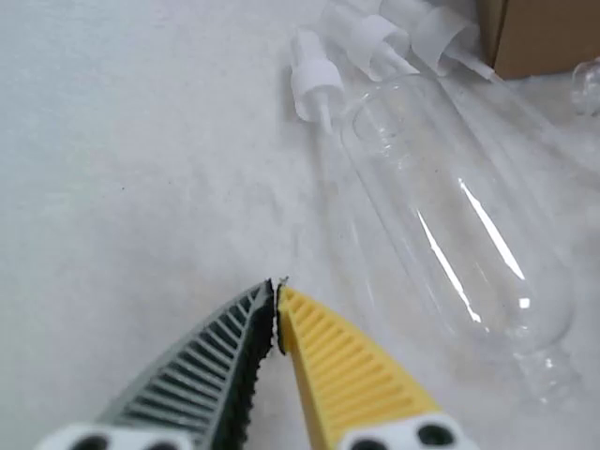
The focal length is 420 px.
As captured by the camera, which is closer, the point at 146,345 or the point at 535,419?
the point at 535,419

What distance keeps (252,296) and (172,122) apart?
136 millimetres

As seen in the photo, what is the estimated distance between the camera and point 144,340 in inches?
7.28

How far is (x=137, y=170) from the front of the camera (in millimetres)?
224

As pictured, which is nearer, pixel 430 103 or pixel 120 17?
pixel 430 103

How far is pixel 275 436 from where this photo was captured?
0.155m

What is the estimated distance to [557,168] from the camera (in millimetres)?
157

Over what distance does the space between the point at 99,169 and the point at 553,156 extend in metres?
0.218

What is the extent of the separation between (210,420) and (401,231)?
0.109 m

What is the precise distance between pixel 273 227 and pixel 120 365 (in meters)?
0.089

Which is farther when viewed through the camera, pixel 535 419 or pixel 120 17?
pixel 120 17

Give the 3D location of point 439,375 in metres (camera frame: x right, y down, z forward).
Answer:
(0.047, 0.051, 0.145)

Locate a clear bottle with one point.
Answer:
(450, 216)

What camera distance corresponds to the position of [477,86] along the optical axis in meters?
0.179

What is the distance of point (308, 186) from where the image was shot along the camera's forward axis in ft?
0.616

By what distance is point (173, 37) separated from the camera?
0.252m

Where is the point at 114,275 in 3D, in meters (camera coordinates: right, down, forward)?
(-0.090, 0.023, 0.204)

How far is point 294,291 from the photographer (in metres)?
0.132
